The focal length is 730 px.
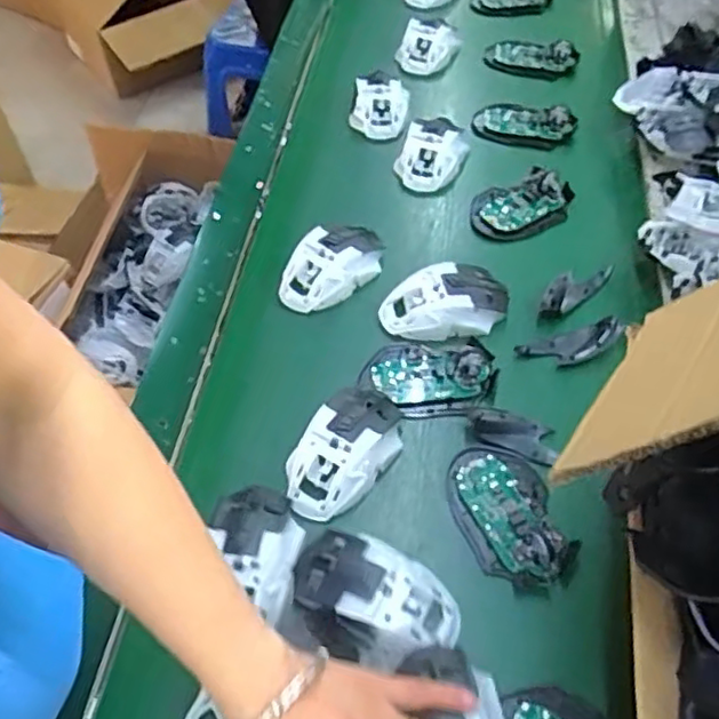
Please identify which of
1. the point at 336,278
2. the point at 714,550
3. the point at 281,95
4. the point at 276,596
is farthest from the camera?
the point at 281,95

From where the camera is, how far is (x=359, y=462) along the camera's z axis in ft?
1.804

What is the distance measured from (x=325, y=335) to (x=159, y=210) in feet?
1.921

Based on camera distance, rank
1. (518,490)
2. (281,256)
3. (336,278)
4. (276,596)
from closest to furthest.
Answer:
1. (276,596)
2. (518,490)
3. (336,278)
4. (281,256)

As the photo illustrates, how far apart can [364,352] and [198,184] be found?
2.036 feet

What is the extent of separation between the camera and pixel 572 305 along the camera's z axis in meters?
0.673

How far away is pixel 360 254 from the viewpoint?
675 millimetres

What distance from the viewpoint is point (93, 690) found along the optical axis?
0.482 metres

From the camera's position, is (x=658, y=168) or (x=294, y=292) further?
(x=658, y=168)

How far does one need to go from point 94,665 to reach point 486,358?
37.2cm

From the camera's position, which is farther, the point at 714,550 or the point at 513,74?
the point at 513,74

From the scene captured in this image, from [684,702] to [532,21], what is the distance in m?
0.881

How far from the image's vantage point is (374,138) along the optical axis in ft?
2.689

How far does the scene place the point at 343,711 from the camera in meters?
0.410

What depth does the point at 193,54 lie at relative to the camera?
1.863 m

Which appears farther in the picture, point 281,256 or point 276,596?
point 281,256

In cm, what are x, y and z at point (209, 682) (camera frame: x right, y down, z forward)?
(-7.8, 16.9, 38.4)

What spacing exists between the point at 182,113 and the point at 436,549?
1.695 meters

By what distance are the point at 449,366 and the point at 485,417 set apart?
0.054m

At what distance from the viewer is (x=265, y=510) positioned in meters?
0.533

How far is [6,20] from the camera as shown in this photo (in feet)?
7.494

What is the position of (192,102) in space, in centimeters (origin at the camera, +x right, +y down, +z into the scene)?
(-43.7, -67.3, 190.4)

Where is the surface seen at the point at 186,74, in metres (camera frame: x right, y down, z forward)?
(-0.448, -0.740, 1.889)
